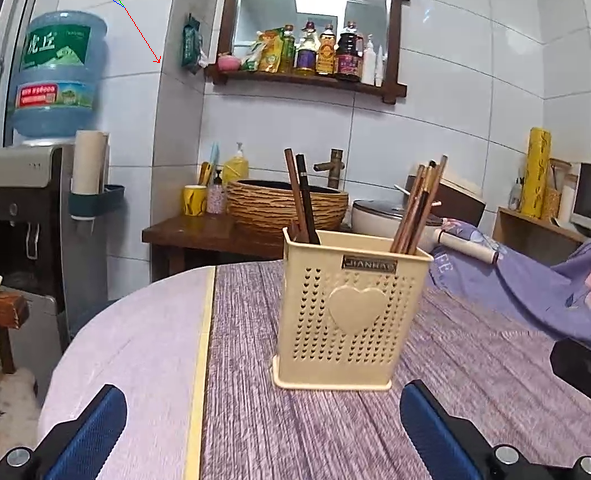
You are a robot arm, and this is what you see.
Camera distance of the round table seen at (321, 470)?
9.0 in
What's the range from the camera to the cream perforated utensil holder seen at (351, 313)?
12.4 in
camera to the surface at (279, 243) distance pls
37.3 in
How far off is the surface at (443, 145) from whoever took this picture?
50.4 in
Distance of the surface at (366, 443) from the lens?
10.4 in
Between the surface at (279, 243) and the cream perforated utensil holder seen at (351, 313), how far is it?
25.3 in
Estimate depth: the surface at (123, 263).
40.4 in
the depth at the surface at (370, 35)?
47.7 in
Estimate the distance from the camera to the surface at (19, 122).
27.4 in
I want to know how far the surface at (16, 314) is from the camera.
14.3 in
